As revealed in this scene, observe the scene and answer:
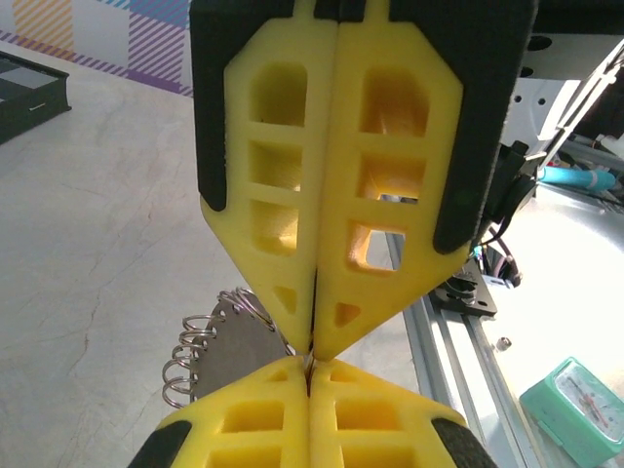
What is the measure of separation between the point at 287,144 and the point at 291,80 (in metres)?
0.011

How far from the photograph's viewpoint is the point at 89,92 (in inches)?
19.88

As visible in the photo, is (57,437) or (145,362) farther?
(145,362)

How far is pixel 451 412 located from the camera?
6.6 centimetres

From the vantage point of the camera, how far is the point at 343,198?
65 mm

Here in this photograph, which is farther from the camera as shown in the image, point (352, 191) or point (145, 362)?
point (145, 362)

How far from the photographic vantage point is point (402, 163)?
0.201 feet

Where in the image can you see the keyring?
(230, 342)

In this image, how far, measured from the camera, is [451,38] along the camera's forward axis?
0.169ft

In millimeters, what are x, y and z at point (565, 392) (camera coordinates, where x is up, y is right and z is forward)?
(-119, 195, 286)

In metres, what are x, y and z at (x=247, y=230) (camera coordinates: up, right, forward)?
(0.001, -0.011, 0.073)

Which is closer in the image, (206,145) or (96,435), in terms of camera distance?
(206,145)

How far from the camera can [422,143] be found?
5.7cm

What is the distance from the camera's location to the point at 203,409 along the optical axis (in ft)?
0.221

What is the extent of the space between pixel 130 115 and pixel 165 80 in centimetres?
20.2

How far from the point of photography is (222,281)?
0.315 metres

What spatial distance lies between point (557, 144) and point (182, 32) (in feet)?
2.193

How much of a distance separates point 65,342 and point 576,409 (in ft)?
1.153
